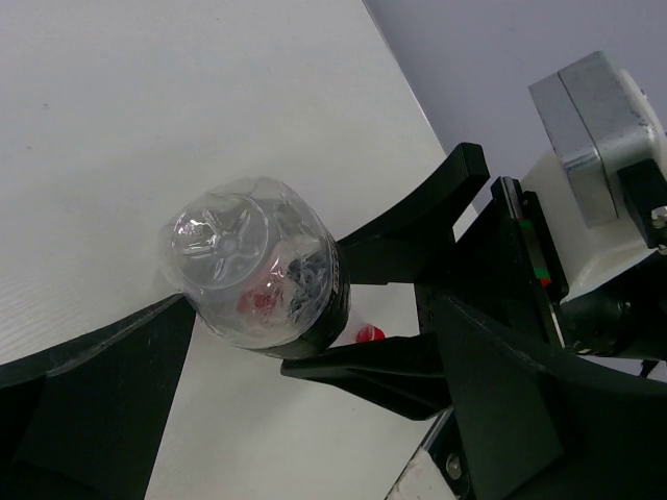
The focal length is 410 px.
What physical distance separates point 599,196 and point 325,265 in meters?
0.096

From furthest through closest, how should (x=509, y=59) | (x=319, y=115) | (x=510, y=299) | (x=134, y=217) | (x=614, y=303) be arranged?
(x=509, y=59) → (x=319, y=115) → (x=134, y=217) → (x=614, y=303) → (x=510, y=299)

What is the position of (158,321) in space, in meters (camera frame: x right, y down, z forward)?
(-0.051, 0.019, 0.121)

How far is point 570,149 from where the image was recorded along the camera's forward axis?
122mm

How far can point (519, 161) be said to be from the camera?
63.8 centimetres

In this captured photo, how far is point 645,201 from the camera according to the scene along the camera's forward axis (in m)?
0.115

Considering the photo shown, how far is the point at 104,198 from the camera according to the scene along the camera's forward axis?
32.9 cm

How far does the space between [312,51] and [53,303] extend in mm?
411

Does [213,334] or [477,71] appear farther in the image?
[477,71]

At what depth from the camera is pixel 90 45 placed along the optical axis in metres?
0.349

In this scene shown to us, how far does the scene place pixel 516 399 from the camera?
8.5 cm

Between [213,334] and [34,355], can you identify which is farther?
[213,334]

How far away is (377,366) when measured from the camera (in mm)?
178

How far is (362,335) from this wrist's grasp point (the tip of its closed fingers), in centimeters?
30.4

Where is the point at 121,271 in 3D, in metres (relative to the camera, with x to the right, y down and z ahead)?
(-0.166, 0.012, 0.324)

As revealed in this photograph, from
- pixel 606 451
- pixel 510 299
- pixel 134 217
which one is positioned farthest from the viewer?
pixel 134 217

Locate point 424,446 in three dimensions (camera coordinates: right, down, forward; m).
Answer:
(0.113, 0.224, 0.477)

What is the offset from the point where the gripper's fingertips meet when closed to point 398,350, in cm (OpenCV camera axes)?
(3.5, 2.4, 2.7)

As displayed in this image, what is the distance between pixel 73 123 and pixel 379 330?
1.107 feet

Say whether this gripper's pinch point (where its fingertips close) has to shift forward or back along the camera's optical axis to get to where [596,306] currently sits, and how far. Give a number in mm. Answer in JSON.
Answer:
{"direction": "forward", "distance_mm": 33}

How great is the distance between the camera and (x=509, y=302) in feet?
0.496

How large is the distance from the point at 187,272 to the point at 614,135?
13.8cm

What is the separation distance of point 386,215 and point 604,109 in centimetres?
10.8

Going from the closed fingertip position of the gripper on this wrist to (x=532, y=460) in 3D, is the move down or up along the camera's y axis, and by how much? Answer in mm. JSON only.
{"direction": "down", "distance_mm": 23}

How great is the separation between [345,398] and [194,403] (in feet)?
0.525

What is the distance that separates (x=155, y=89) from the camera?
376 mm

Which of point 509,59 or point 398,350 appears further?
point 509,59
